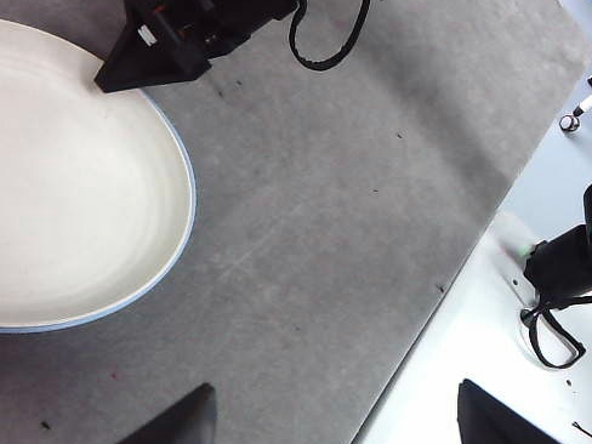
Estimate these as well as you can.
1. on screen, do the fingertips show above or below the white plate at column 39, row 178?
below
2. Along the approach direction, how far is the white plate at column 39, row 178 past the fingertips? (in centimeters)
23.0 cm
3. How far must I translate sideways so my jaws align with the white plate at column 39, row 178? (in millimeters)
left by 184 mm
